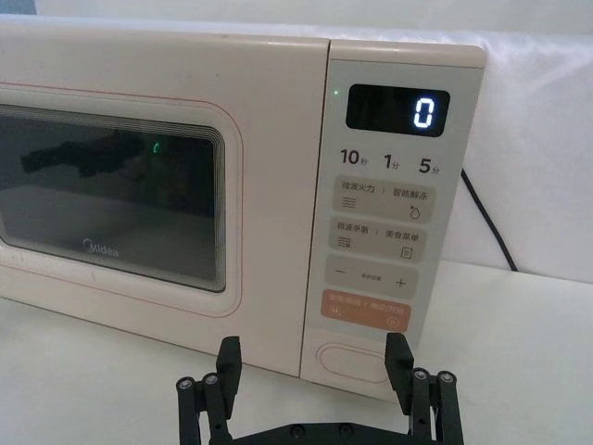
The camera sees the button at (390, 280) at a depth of 0.234 meters.
